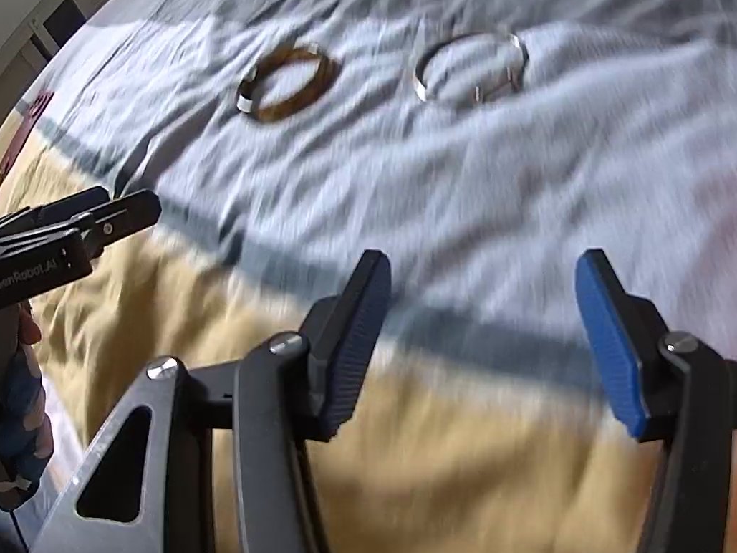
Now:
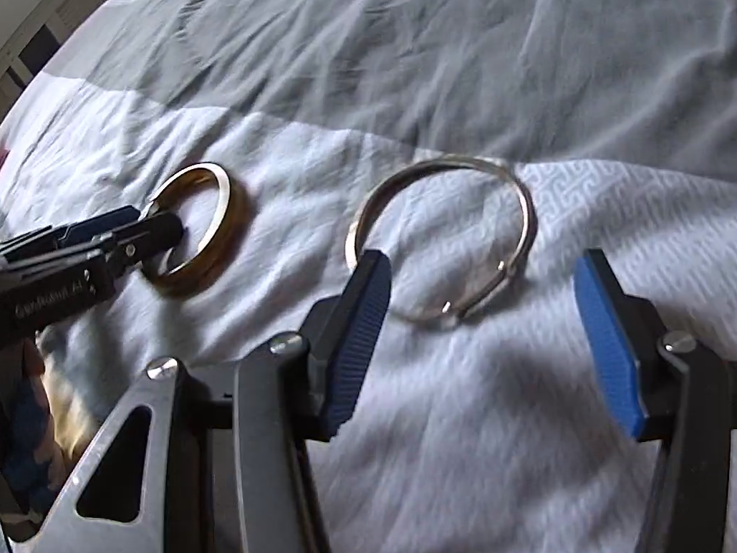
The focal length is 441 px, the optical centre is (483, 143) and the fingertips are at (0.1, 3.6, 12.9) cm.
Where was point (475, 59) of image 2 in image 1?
out of view
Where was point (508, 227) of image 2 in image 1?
[511, 59]
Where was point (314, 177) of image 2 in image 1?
[384, 46]
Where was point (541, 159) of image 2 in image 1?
[531, 28]
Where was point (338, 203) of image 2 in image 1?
[403, 57]
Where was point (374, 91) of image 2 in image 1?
[423, 0]
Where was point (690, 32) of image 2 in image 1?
out of view
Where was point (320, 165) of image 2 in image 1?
[388, 40]
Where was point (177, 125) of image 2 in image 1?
[262, 33]
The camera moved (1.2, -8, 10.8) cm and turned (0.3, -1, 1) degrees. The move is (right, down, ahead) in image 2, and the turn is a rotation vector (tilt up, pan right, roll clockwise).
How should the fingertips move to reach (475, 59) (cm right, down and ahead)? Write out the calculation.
Same point in image 1: out of view, so can't triangulate
Depth ≈ 21.2 cm
Right of the camera = (x - centre x) * depth / focal length = (475 - 483) * 21.2 / 441 = -0.4 cm
Down from the camera = (y - centre y) * depth / focal length = (59 - 143) * 21.2 / 441 = -4.0 cm
Offset = (right, down, depth) - fingertips = (-0.4, -4.0, 21.2) - (0.1, 3.6, 12.9) = (-0.5, -7.6, 8.3) cm
Would closing now pinch that exact spot? no
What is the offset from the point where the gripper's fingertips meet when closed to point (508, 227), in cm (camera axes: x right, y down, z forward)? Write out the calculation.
Same point in image 1: (511, 59)
Lens distortion: small
Without the rotation = (511, 59) rotated by (-0.3, 1, -1) degrees = (517, 61)
Shift in y = 61 - 227 = -166 px
Pixels from centre = 61 - 143 = -82 px
Depth = (focal length * move down - pixels from centre * move ahead) / shift = (441 * (-8) - (-82) * 10.8) / (-166) = (-3528 - (-885.6)) / (-166) = -2642.4 / (-166) = 15.9 cm
Right of the camera = (x - centre x) * depth / focal length = (508 - 483) * 15.9 / 441 = 0.9 cm
Down from the camera = (y - centre y) * depth / focal length = (227 - 143) * 15.9 / 441 = 3.0 cm
Offset = (right, down, depth) - fingertips = (0.9, 3.0, 15.9) - (0.1, 3.6, 12.9) = (0.8, -0.6, 3.0) cm
Would closing now pinch that exact spot? no
